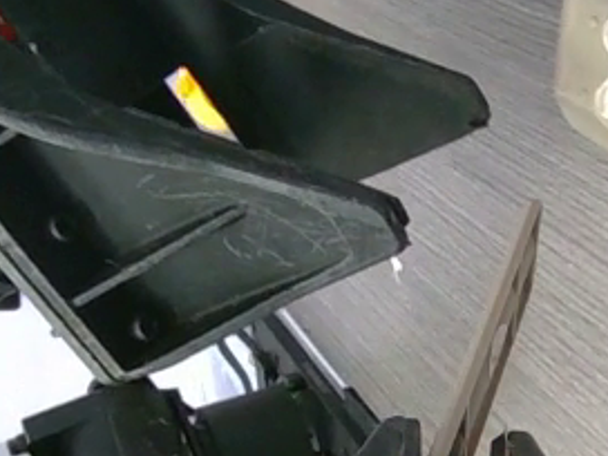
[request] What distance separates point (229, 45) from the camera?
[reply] 27 cm
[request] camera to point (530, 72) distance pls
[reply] 28 cm
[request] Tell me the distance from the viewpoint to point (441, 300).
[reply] 37 cm
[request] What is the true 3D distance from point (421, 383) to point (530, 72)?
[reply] 17 cm
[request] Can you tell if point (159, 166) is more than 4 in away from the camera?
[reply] yes
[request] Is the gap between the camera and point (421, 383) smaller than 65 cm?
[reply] yes
